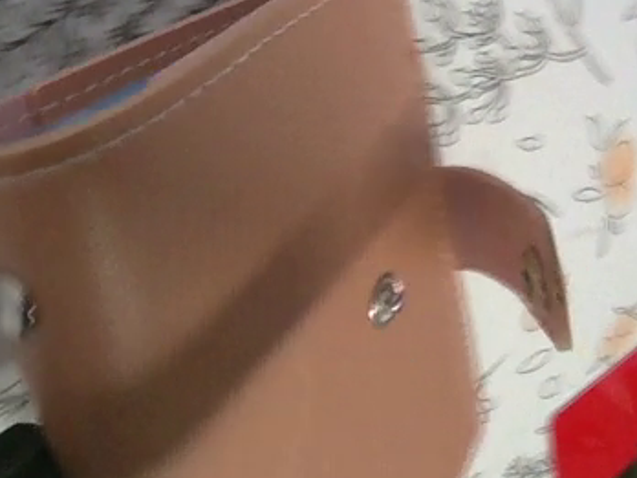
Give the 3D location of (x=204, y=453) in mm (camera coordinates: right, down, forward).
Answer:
(-14, 26, 98)

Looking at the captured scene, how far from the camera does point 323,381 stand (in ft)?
0.379

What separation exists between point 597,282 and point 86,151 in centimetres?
15.3

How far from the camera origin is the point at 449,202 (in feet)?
0.452

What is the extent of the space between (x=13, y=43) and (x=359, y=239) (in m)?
0.055

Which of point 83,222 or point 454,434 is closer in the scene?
point 83,222

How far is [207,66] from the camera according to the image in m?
0.089

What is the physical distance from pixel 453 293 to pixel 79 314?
8.0 centimetres

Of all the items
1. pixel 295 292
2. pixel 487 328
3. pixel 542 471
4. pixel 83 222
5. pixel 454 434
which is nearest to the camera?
pixel 83 222

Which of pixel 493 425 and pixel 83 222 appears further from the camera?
pixel 493 425

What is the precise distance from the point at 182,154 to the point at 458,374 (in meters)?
0.084

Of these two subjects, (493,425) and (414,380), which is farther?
(493,425)

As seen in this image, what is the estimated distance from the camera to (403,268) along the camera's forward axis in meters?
0.129

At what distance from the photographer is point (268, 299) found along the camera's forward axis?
0.103 meters

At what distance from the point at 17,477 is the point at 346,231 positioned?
5.3 centimetres

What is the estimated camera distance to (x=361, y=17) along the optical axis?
110 mm

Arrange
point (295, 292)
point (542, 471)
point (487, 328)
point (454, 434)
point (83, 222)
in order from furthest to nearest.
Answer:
point (542, 471) > point (487, 328) > point (454, 434) > point (295, 292) > point (83, 222)

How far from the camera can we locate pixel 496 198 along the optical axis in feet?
0.435

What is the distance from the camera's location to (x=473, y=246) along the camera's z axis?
0.458 ft

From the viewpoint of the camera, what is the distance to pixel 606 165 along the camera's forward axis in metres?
0.188

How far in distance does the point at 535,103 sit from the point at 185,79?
101 millimetres

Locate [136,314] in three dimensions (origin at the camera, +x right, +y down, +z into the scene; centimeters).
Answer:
(-1.9, 0.8, 8.6)

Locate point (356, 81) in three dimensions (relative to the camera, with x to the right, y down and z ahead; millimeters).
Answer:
(5, -22, 112)
